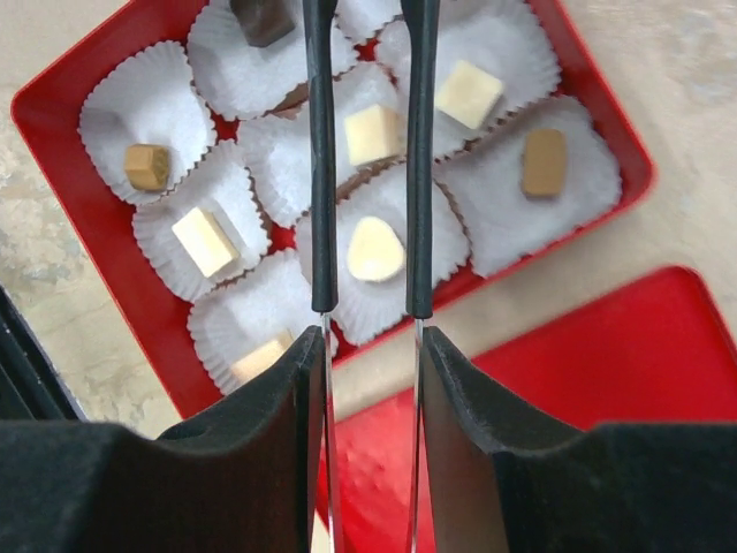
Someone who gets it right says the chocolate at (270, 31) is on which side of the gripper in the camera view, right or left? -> left
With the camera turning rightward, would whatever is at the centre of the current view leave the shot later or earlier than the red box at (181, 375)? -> later
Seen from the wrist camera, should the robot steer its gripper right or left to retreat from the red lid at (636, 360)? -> left
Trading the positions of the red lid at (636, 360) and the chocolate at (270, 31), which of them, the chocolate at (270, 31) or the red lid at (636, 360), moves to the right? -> the chocolate
